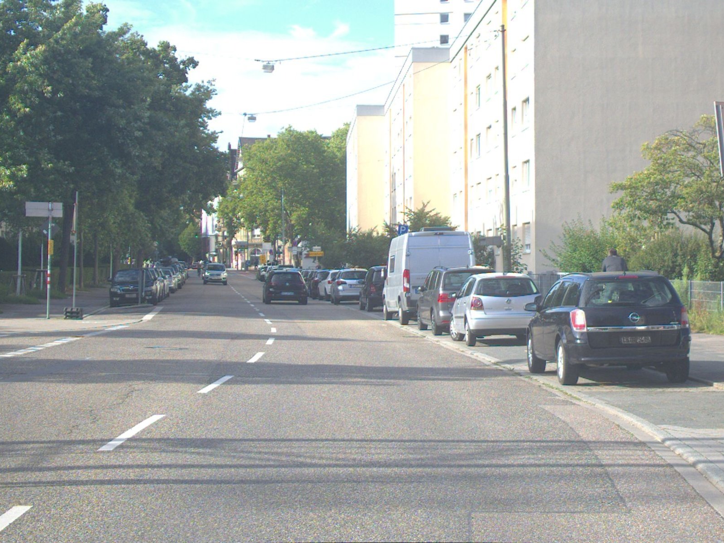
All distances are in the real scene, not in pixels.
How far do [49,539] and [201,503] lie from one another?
143 centimetres

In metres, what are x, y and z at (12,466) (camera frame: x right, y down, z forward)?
(-2.63, 1.46, 11.70)

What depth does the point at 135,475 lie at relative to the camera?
432 inches

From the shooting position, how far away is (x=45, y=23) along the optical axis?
46801mm

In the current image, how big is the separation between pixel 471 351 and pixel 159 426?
615 inches

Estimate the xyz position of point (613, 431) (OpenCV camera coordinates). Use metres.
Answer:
(2.36, 1.50, 14.52)

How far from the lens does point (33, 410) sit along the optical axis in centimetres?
1633

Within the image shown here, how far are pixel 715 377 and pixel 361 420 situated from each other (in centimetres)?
731

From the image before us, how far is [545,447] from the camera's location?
13061 millimetres

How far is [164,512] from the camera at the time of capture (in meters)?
9.36

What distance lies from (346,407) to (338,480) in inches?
240

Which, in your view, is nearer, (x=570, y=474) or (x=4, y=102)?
(x=570, y=474)

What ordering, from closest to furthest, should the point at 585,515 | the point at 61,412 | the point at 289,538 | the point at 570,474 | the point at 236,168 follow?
the point at 289,538 < the point at 585,515 < the point at 570,474 < the point at 61,412 < the point at 236,168

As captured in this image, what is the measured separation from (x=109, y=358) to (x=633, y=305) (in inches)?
361

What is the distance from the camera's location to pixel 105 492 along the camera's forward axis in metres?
10.1

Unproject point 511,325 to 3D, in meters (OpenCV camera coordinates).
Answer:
(2.98, 1.07, 30.94)

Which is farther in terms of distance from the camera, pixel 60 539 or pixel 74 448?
pixel 74 448

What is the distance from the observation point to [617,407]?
1737 centimetres

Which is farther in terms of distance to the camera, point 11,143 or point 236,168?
point 236,168

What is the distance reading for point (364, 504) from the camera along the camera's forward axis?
9.48 meters

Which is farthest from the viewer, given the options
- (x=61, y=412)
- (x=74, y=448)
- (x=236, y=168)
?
(x=236, y=168)

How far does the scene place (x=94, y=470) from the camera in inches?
445

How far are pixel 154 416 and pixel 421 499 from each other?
6.01m
